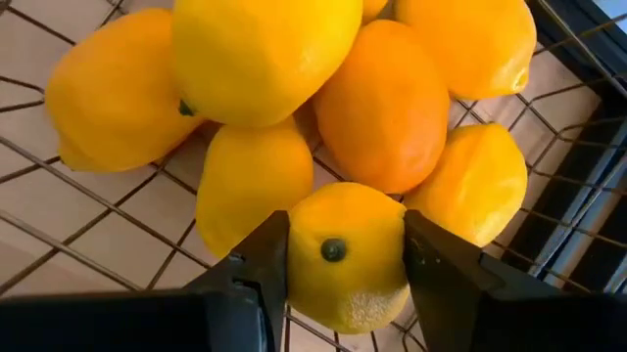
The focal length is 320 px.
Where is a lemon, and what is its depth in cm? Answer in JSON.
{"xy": [347, 280], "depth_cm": 8.8}
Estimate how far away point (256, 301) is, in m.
0.064
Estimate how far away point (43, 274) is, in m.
0.157
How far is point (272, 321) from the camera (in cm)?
7.8
